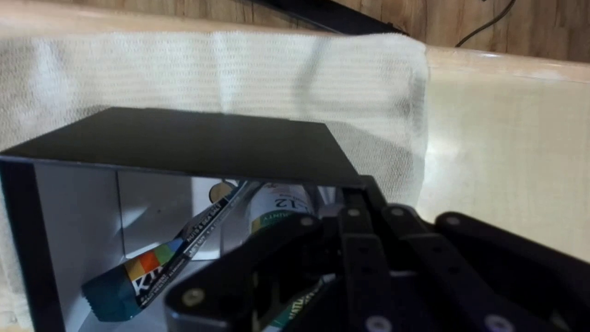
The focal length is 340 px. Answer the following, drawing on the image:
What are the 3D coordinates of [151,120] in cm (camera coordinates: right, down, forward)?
(-9.7, -3.1, 22.5)

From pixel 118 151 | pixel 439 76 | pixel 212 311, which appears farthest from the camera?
pixel 439 76

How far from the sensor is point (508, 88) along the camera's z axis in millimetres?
328

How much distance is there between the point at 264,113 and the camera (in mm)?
275

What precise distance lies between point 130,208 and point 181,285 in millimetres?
194

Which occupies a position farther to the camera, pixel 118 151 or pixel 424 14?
pixel 424 14

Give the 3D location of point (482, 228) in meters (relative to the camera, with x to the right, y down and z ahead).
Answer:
(0.064, 0.021, 0.117)

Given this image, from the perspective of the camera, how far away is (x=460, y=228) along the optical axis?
0.117 m

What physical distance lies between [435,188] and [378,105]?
4.01 inches

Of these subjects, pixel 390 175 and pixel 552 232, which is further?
pixel 552 232

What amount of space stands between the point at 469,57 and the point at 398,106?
0.307ft

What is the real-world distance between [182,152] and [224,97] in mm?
109

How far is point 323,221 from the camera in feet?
0.427

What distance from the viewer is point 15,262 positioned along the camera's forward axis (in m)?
0.252

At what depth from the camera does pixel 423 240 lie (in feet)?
0.339

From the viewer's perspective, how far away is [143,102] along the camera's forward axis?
25.7cm

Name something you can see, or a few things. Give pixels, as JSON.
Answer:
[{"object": "bottle", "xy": [282, 198]}]

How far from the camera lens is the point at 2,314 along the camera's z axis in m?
0.254
